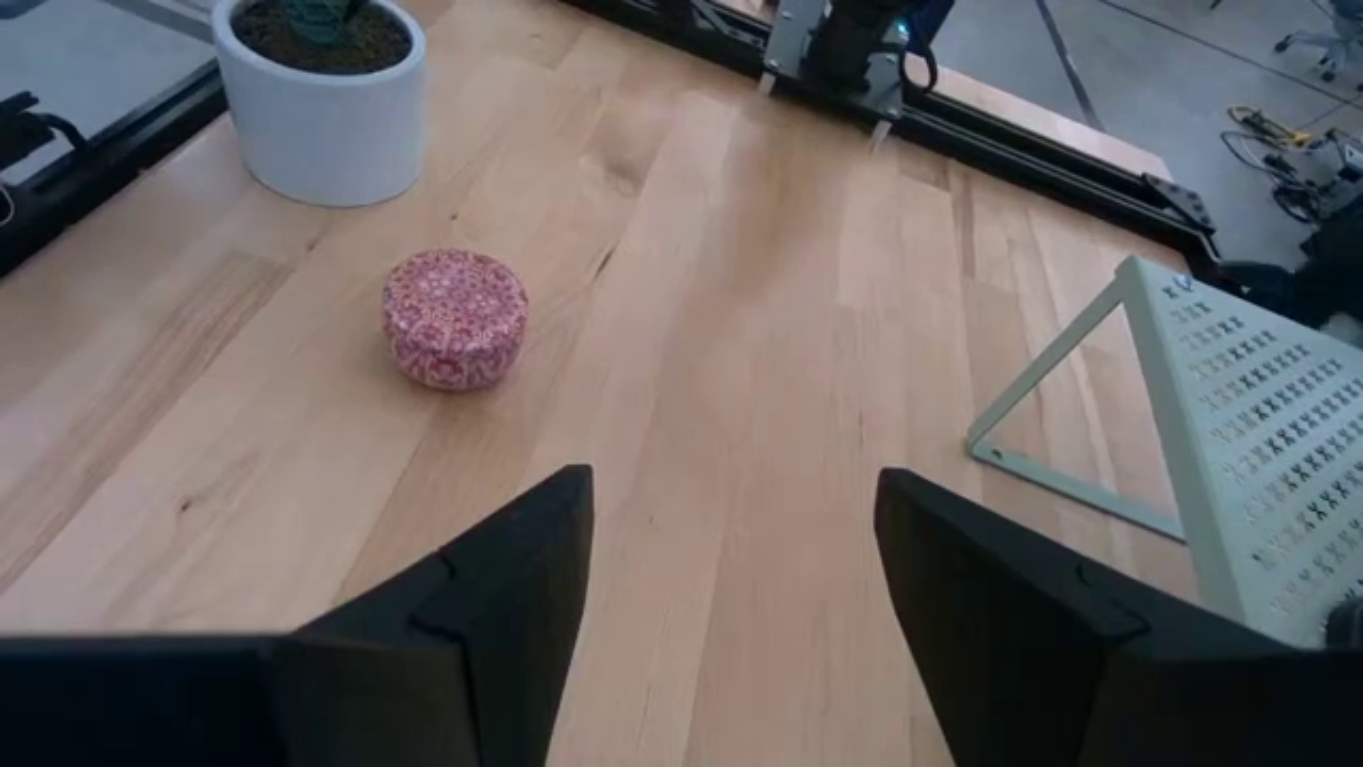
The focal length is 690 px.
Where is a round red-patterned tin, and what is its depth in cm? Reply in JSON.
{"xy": [456, 307], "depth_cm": 30.0}
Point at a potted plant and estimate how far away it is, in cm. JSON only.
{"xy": [320, 56], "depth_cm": 33.0}
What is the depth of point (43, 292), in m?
0.292
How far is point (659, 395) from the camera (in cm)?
35.4
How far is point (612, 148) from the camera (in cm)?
47.1
